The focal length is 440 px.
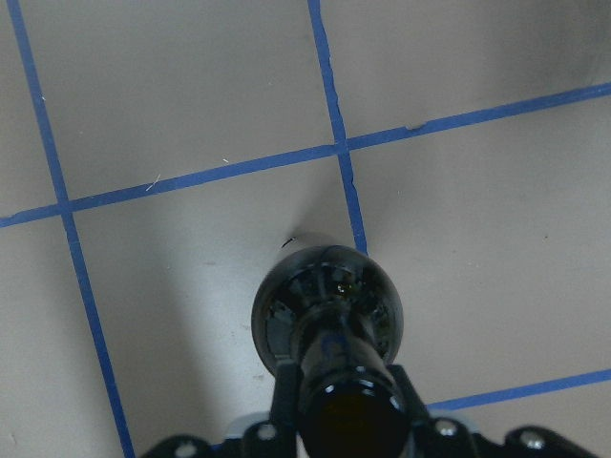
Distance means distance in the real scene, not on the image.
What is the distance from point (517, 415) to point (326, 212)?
0.804 feet

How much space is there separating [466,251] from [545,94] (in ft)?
0.463

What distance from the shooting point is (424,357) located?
0.382 meters

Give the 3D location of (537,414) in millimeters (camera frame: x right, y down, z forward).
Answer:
(199, 165, 385)

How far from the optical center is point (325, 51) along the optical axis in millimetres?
356

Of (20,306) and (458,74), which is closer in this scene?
(458,74)

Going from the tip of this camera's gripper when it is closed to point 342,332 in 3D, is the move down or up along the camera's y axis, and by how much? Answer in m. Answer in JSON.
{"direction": "up", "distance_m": 0.021}

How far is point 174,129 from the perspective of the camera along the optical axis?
14.43 inches

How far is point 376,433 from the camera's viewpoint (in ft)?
0.392

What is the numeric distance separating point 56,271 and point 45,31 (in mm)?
202

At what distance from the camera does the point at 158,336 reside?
1.267ft

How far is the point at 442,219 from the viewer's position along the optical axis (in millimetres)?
368

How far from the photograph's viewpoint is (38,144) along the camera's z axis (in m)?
0.371

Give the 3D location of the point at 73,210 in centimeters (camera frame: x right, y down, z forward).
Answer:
(-20.3, -1.3, 37.6)

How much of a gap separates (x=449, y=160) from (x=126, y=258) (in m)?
0.285

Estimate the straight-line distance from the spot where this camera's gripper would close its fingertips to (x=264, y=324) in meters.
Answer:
0.064

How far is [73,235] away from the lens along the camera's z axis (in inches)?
14.91

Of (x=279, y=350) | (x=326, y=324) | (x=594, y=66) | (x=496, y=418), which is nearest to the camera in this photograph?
(x=326, y=324)

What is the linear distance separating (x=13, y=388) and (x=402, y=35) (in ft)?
1.499

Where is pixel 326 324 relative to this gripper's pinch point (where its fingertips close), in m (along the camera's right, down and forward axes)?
(-0.005, -0.022, 0.011)

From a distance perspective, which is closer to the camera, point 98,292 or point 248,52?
point 248,52

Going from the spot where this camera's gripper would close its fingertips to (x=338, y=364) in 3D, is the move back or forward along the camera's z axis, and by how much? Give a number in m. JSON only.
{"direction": "back", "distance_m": 0.028}

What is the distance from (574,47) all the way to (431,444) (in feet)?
1.189

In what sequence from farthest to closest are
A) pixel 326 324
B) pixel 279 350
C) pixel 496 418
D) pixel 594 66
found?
pixel 496 418, pixel 594 66, pixel 279 350, pixel 326 324

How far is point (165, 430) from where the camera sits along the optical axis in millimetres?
396

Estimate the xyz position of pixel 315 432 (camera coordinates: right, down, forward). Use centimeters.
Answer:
(0.1, 5.6, 12.0)

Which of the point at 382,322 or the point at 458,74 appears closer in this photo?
the point at 382,322
